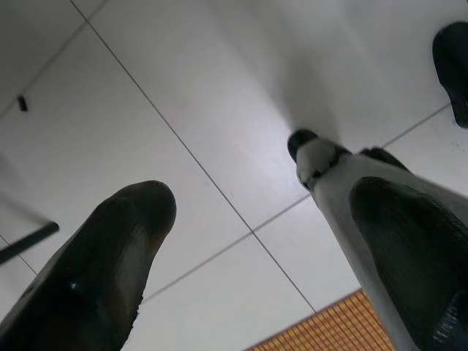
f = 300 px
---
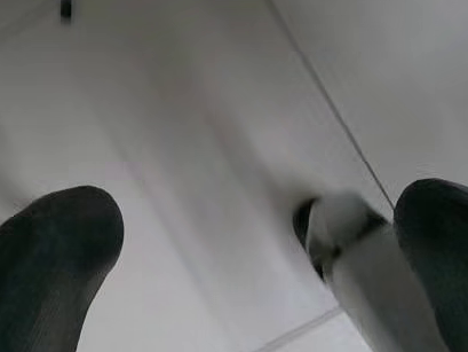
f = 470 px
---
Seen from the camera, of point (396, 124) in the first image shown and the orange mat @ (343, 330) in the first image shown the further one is the orange mat @ (343, 330) in the first image shown.
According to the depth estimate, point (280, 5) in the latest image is 62.8 centimeters from the camera.
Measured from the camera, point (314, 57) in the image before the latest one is 55.6 centimeters away.
